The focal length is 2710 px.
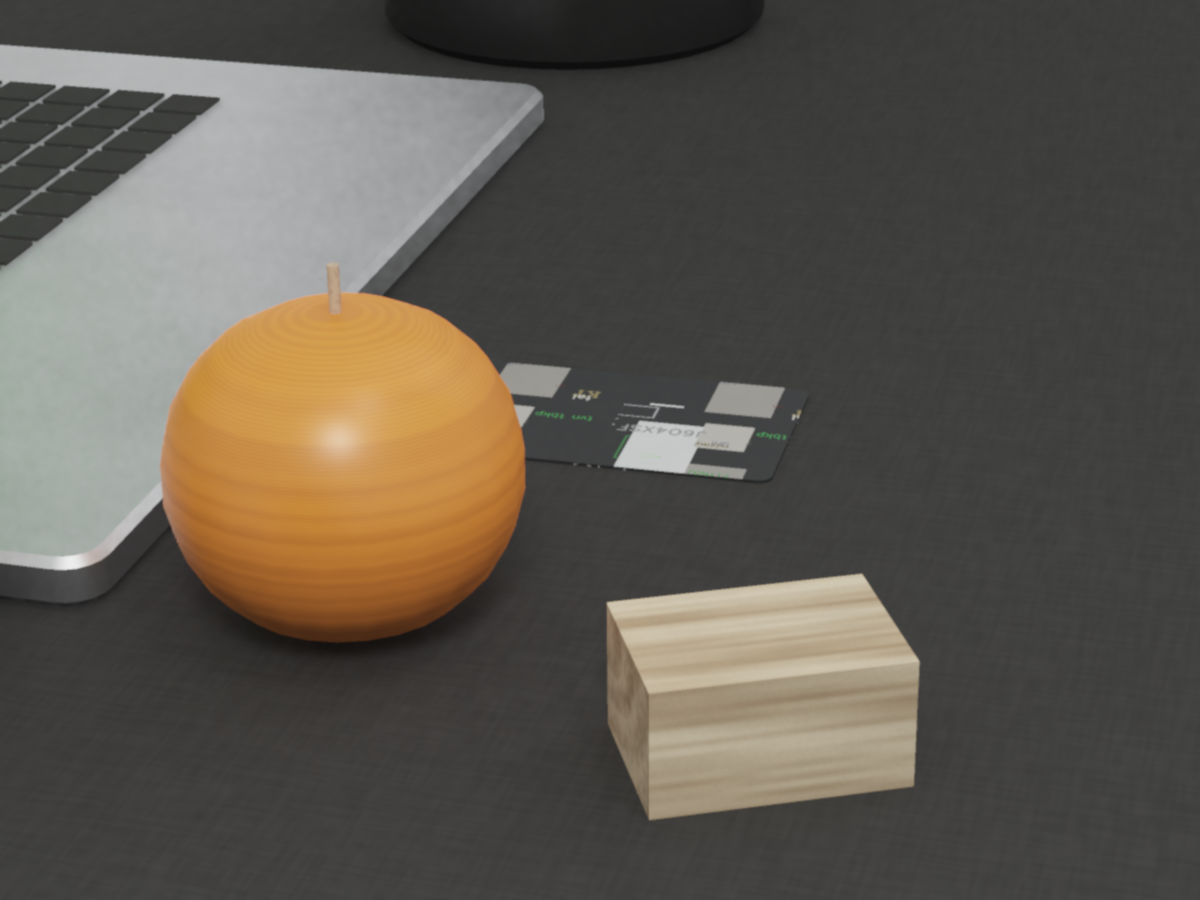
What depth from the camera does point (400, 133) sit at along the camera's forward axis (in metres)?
0.829

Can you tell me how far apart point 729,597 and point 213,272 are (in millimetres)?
250

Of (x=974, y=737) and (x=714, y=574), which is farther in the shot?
(x=714, y=574)

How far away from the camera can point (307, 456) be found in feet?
1.723

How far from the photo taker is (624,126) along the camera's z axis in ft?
2.859

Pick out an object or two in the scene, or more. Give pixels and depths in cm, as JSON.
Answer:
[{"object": "block", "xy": [760, 695], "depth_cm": 49.7}]

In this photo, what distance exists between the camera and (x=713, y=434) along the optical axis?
655 millimetres

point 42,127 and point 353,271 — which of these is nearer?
point 353,271

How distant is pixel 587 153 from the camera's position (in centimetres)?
84.8

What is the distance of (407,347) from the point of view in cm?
53.9

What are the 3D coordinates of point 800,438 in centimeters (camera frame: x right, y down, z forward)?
(4.8, -0.3, 65.5)

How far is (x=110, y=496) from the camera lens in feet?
1.976

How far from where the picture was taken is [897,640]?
509 mm

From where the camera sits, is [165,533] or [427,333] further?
[165,533]

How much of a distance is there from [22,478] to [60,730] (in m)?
0.094

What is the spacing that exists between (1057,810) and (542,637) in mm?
119

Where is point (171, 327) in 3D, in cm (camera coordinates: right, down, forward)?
(-10.9, -3.1, 69.1)

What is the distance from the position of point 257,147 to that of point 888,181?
19.1cm
